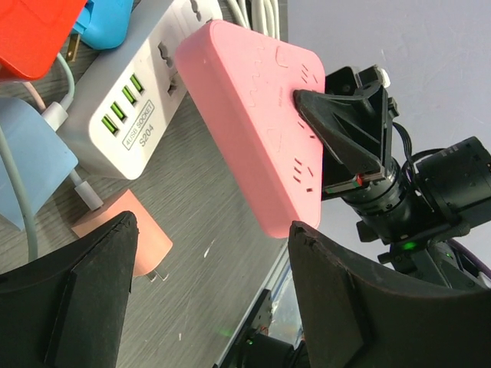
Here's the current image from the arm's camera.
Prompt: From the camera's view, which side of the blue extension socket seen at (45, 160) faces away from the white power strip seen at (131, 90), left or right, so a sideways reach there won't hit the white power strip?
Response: left

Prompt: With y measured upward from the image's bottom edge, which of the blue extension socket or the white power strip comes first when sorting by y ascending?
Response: the blue extension socket

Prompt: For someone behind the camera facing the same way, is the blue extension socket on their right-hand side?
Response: no

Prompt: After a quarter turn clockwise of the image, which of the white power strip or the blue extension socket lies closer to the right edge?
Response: the white power strip

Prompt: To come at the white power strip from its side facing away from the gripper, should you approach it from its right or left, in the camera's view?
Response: left

